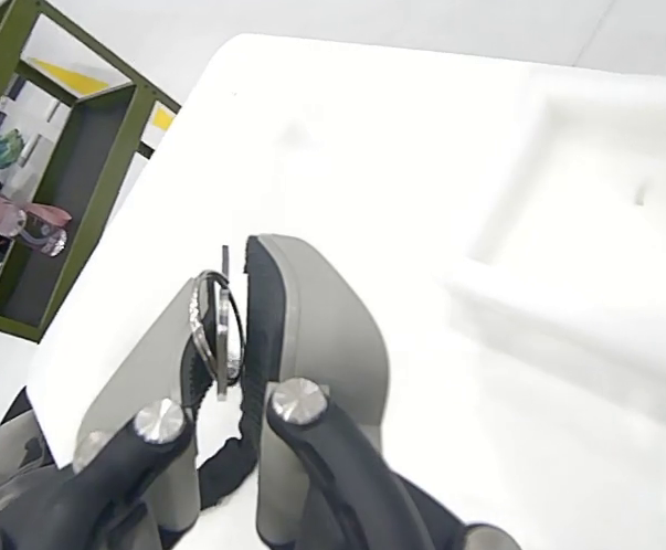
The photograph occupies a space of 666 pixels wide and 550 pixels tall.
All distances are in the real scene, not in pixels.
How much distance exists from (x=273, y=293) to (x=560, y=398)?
30.0 cm

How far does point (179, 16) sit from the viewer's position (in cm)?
212.6

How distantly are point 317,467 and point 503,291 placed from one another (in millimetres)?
288

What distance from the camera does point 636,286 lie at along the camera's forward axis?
33.7 cm

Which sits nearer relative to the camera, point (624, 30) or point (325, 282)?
point (325, 282)

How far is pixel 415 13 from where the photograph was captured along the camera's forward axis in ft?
4.61

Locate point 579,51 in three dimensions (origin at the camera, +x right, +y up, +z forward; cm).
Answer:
(49.1, 45.1, 112.6)

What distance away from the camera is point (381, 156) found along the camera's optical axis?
19.78 inches

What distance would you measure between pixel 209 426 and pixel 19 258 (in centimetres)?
101.2

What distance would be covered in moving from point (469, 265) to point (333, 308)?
0.28 m

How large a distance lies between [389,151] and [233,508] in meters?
0.35

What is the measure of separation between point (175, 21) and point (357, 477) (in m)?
2.43

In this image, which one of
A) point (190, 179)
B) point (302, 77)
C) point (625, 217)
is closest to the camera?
point (625, 217)

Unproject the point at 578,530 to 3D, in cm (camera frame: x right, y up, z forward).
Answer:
(13.9, -14.6, 31.7)

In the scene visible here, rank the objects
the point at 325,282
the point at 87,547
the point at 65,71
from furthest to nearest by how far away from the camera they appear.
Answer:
the point at 65,71 → the point at 325,282 → the point at 87,547

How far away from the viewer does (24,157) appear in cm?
233.9

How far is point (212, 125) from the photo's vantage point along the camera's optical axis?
671 millimetres

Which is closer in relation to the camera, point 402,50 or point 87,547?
point 87,547

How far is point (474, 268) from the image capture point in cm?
36.3

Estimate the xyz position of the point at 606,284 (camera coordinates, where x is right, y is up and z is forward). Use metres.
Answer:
(0.165, -0.006, 0.345)

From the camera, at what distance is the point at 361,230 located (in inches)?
19.11

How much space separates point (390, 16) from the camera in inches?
57.11

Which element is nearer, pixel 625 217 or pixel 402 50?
pixel 625 217
